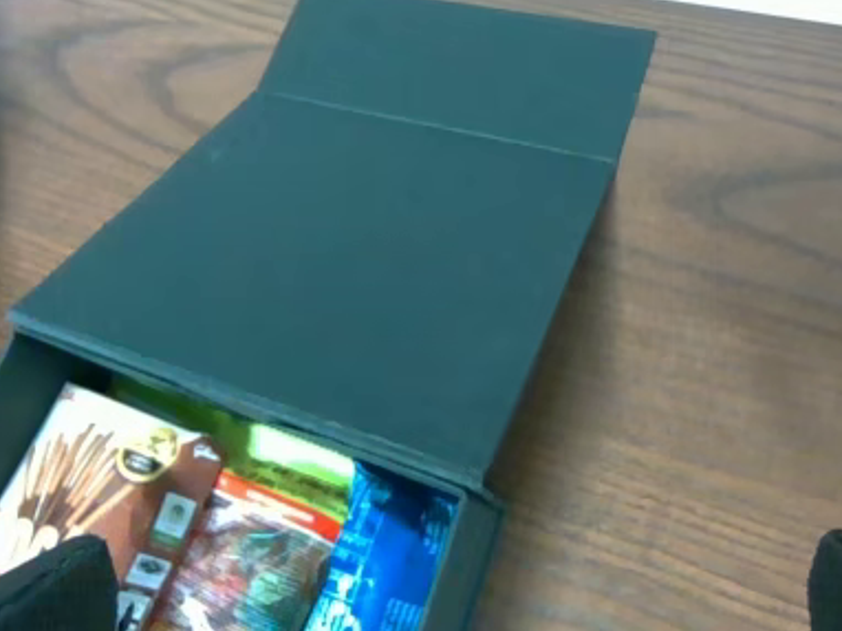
From the gripper, is the box at (318,285) toward the right or left edge of the image?

left

which way do i move the gripper sideways to line up with the blue packet at (362,625)?

left

hey, quick one: which side does the yellow-green Pretz packet at (274,460) need to scoot toward to be centred horizontally in the picture?

right

If the blue packet at (362,625) were slid to the yellow-green Pretz packet at (274,460), which way would it move in the image, down or up?

up

Toward the yellow-green Pretz packet at (274,460), does the box at (318,285) need to move up or down in the image?

down

